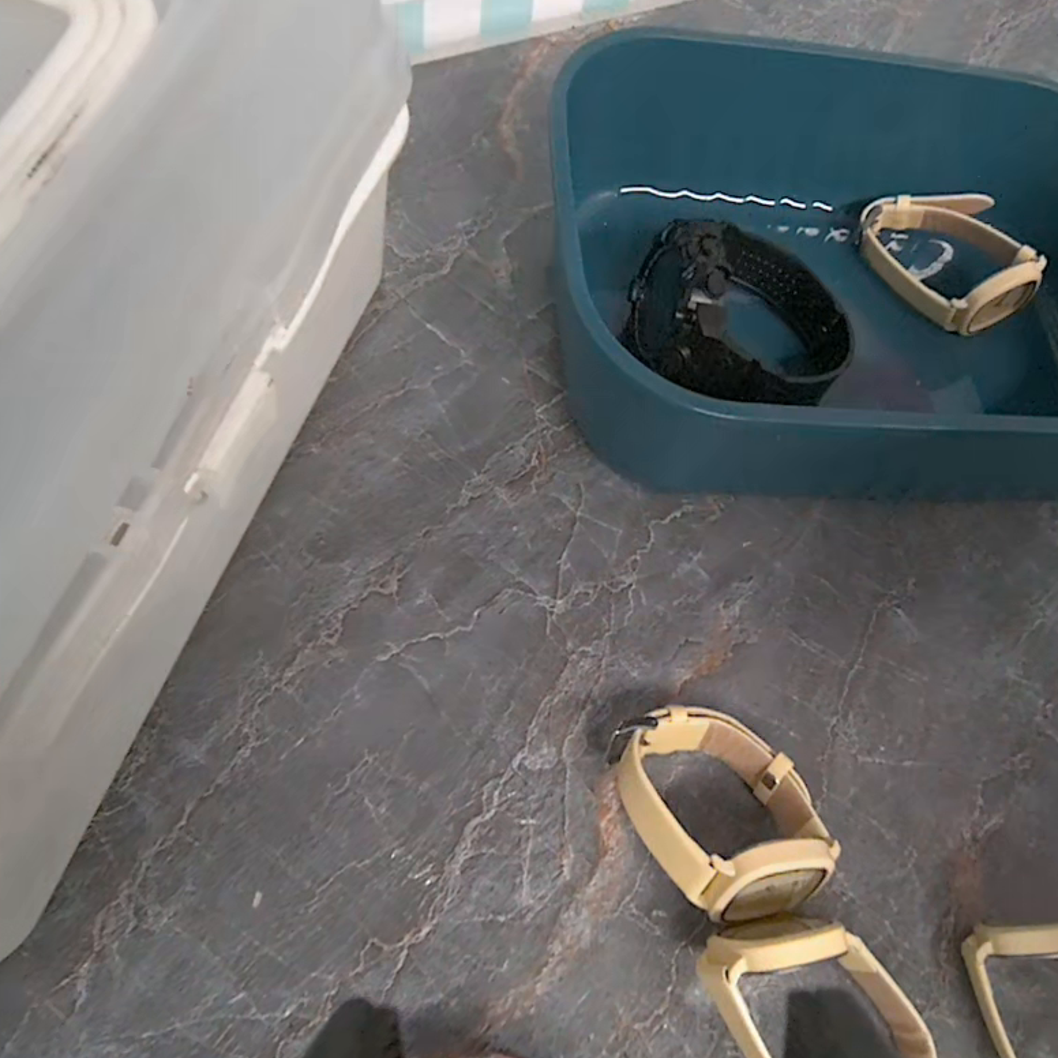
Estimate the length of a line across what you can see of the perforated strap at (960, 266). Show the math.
Physical size ~ 6.5 cm
Edge pixels: (899, 197), (1006, 317)
Apparent size = sqrt((1006 - 899)**2 + (317 - 197)**2) = 161 px
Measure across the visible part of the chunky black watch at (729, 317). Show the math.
Physical size ~ 8.8 cm
Edge pixels: (639, 273), (841, 371)
Apparent size = sqrt((841 - 639)**2 + (371 - 273)**2) = 225 px
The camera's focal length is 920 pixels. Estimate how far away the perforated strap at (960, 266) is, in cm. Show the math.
Distance = focal length * physical size / apparent size = 920 * 6.5 / 161 = 37.1 cm
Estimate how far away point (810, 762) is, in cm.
29.0
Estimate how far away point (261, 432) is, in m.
0.23
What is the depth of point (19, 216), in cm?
17.0
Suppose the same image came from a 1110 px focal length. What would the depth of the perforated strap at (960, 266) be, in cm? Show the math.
Distance = focal length * physical size / apparent size = 1110 * 6.5 / 161 = 44.8 cm
